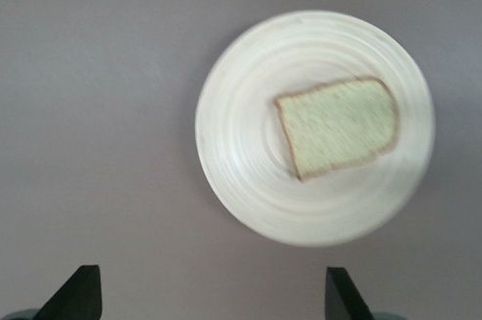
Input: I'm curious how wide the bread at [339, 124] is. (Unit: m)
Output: ~0.146 metres.
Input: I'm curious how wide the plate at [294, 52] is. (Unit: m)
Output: ~0.311 metres.
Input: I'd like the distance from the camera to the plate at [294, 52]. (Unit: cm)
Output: ~49.3 centimetres.
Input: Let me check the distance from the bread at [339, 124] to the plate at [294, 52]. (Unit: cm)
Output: ~11.0 centimetres.
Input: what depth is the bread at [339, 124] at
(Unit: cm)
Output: ~49.5 centimetres.
